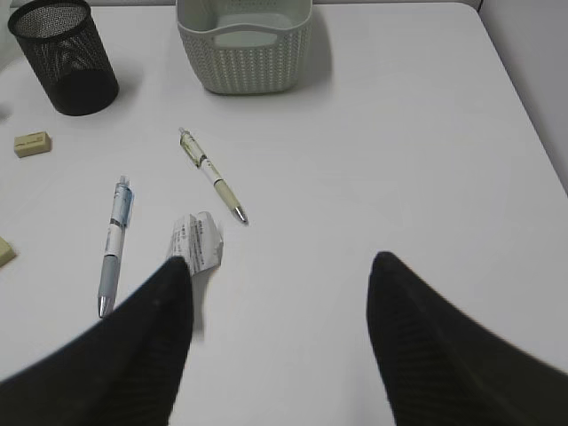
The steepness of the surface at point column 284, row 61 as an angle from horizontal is 81 deg.
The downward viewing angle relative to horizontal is 55 deg.
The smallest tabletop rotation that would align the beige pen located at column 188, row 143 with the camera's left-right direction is 57 deg.
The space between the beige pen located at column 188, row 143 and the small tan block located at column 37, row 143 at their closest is 5.4 inches.
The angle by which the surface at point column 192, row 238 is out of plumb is 19 deg.
